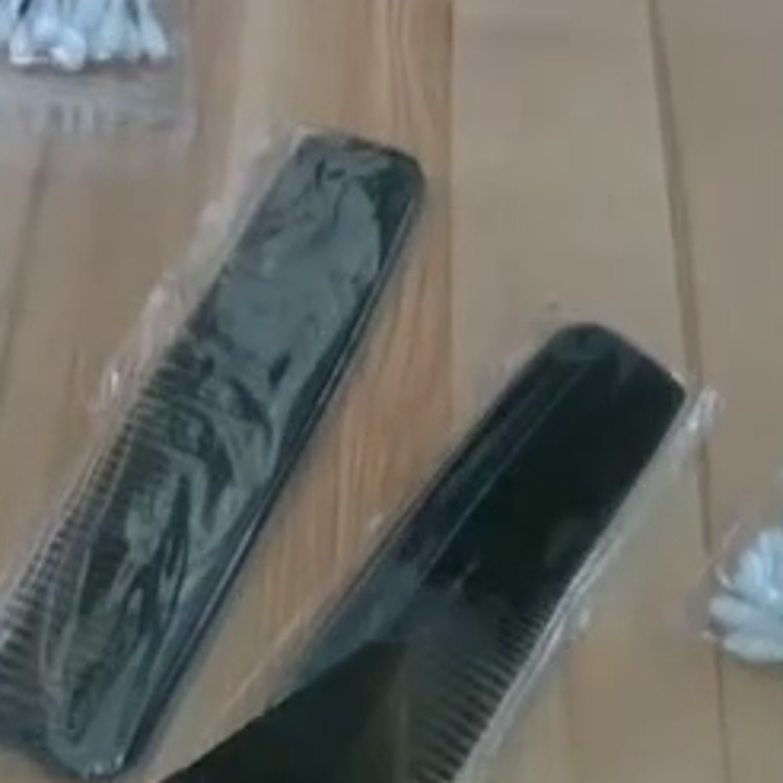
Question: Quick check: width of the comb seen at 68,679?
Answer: 3.0 cm

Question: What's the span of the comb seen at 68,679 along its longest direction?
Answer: 12.6 cm

